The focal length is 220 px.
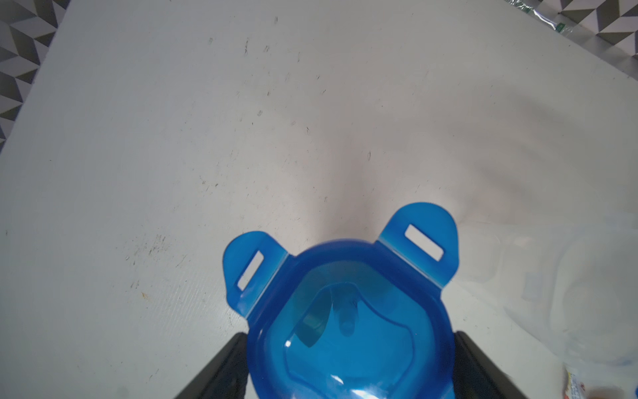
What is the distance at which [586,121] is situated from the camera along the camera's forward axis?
0.261 m

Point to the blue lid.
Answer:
(345, 263)

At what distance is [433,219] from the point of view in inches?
3.89

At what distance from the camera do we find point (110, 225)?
26.1cm

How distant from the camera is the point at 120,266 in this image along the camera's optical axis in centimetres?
25.9

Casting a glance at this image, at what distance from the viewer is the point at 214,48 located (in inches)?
10.28

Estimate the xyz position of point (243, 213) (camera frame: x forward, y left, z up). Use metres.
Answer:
(0.258, 0.108, -0.001)

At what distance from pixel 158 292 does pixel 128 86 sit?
228mm

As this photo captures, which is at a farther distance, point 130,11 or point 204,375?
point 130,11

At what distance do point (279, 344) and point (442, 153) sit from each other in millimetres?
249

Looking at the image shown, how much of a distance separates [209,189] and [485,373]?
0.919 feet

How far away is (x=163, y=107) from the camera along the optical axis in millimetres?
260

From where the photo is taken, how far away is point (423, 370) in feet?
0.298

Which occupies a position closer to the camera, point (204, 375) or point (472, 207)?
point (204, 375)

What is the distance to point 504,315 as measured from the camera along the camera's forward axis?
25.9 centimetres

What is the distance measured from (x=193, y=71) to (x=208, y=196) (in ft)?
0.457

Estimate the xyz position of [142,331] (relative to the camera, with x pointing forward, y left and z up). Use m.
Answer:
(0.259, 0.227, -0.130)

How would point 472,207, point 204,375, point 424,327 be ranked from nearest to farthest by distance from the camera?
1. point 204,375
2. point 424,327
3. point 472,207
